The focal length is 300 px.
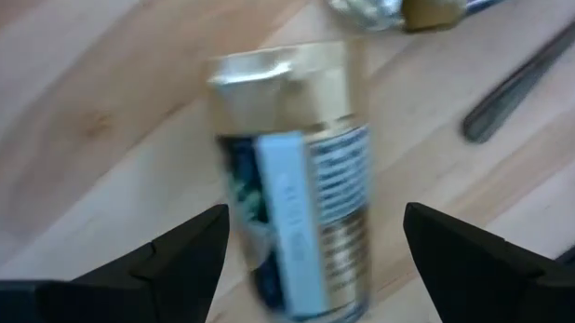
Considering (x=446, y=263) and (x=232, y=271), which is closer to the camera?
(x=446, y=263)

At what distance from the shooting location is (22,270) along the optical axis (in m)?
0.150

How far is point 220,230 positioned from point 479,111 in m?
0.144

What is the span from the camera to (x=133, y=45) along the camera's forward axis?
0.125 metres

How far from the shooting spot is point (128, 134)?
0.136 m

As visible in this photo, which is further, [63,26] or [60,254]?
[60,254]

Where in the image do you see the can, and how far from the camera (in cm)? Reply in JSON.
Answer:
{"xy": [297, 169], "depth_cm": 9.2}

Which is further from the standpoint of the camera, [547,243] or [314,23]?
[547,243]

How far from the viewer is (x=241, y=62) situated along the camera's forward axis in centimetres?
8.6

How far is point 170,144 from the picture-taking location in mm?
141

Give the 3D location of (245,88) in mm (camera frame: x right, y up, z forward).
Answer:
(-12, 21, 86)

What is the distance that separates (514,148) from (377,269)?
10.6cm

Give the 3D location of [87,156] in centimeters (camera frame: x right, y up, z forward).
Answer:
(-9.1, 0.2, 13.7)

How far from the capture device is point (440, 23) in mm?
110

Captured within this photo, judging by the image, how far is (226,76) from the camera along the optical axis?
3.43 inches

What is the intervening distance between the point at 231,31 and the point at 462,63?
0.373 ft

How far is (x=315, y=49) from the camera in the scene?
8.5cm

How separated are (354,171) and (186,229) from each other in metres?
0.055
